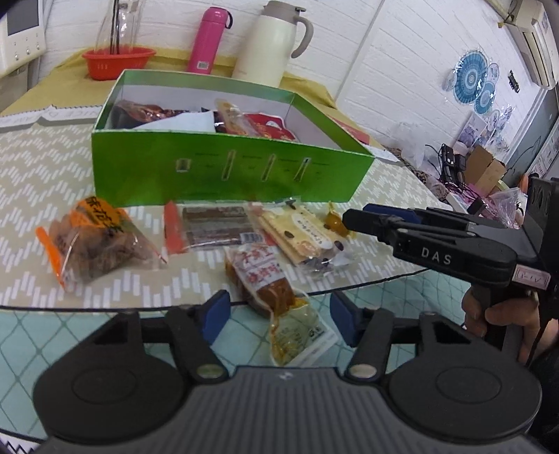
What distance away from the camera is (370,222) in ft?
0.649

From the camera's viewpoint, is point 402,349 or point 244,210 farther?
point 244,210

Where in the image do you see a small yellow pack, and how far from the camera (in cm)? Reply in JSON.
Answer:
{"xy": [333, 221], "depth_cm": 24.2}

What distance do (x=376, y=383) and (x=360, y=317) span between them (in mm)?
53

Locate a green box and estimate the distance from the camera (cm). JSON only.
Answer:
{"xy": [227, 174], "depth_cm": 20.9}

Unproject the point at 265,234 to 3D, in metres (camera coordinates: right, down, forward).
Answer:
(-0.019, 0.001, 0.219)

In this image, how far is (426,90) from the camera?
2.879 ft

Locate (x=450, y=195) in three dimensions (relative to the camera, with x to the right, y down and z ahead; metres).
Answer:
(0.590, -0.135, 0.809)

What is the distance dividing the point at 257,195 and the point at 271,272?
0.105 metres

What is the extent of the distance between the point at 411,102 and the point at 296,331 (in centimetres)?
109.0

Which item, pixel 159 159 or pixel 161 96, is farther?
pixel 161 96

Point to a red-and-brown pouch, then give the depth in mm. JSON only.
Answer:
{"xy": [275, 290], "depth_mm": 152}

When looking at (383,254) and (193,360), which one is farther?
(383,254)

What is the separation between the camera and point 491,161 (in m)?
1.118

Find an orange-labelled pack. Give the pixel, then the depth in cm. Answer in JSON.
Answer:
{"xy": [94, 238], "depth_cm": 11.4}

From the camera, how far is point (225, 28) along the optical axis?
519 millimetres

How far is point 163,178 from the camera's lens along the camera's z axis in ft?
0.602

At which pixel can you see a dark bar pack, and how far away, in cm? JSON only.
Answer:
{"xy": [213, 229], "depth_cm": 19.5}

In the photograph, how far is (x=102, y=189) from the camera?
16.1cm

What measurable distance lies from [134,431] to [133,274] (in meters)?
0.136

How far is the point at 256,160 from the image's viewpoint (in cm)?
21.0

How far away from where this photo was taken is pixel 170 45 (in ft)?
1.645

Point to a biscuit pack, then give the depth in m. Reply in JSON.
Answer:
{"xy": [297, 234], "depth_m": 0.209}
